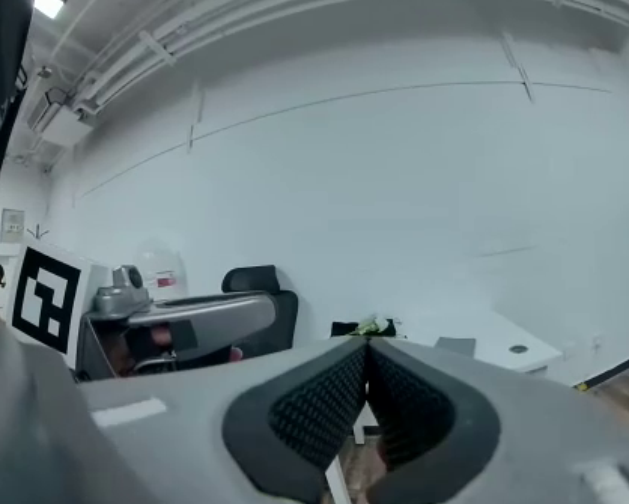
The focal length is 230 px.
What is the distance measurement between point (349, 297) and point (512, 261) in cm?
95.2

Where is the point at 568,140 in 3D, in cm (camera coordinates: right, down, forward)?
(155.8, -69.1, 76.5)

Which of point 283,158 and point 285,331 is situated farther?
point 283,158

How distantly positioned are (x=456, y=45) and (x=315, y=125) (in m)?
1.18

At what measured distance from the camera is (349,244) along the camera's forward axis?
4.161 feet

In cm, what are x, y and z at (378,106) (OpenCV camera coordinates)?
(36.0, -90.3, 119.7)

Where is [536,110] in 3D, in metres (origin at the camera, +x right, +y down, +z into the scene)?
(1.360, -0.898, 0.834)

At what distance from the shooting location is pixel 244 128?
60.06 inches

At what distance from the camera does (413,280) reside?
1.15 meters

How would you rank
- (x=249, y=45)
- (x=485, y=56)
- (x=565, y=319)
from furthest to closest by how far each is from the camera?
(x=249, y=45)
(x=485, y=56)
(x=565, y=319)

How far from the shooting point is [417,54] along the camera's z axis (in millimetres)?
1096

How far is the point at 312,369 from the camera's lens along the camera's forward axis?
3.29 inches

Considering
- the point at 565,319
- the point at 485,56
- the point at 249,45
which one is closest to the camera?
the point at 565,319

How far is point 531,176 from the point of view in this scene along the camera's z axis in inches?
34.86

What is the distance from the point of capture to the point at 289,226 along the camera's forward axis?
1.39 meters

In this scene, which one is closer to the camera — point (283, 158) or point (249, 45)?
point (283, 158)

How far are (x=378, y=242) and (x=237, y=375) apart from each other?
119.8 centimetres

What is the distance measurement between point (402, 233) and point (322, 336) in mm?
756

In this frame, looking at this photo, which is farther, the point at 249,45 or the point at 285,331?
the point at 249,45

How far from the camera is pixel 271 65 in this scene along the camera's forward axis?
1474 millimetres

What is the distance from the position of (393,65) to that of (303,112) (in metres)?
0.69

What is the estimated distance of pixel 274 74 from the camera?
4.788ft

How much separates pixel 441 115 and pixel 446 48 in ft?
1.93
